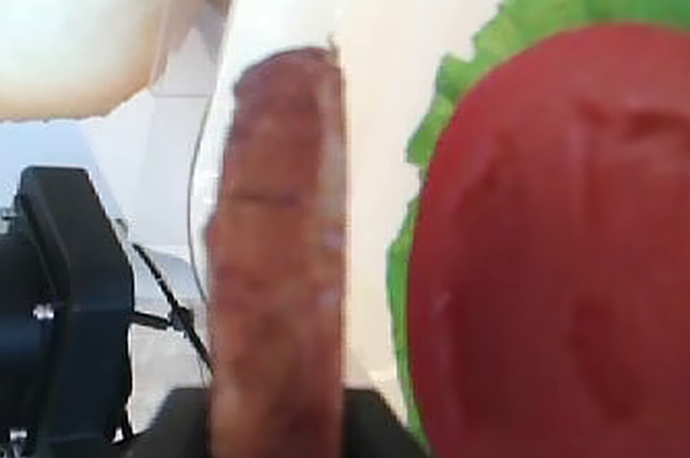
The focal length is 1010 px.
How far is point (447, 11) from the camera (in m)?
0.203
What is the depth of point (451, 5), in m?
0.202
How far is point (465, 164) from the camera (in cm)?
15.3
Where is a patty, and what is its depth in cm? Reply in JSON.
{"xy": [273, 258], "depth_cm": 9.2}
